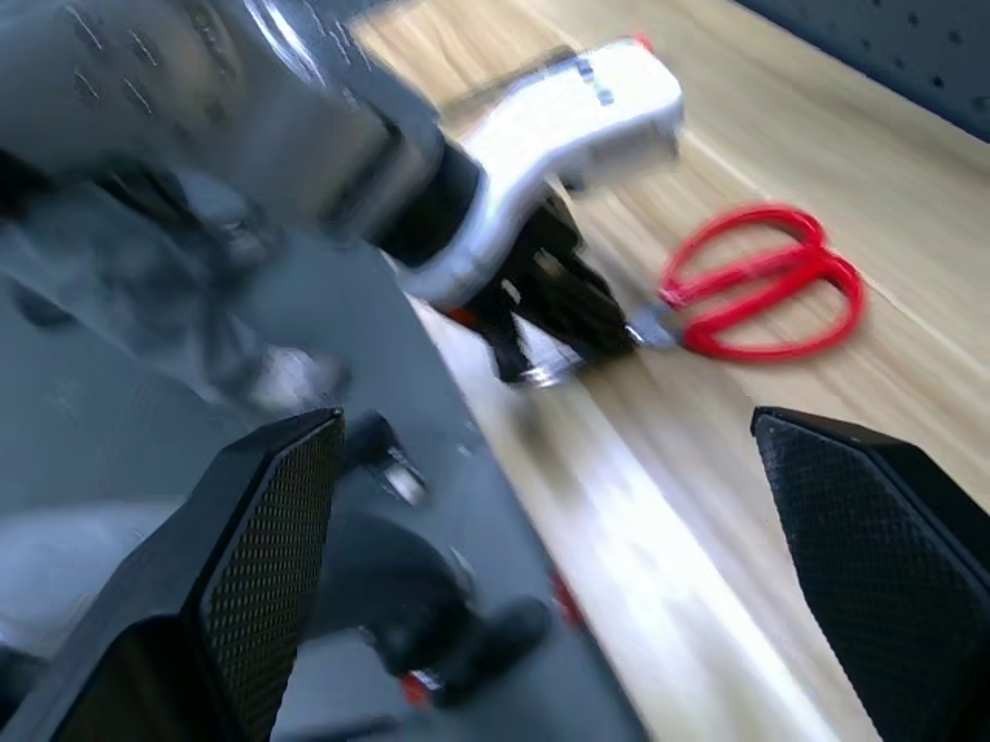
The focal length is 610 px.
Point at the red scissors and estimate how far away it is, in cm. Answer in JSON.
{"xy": [802, 263], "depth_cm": 29.0}
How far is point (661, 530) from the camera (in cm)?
25.1
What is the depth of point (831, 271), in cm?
28.0
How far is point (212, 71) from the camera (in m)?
0.157
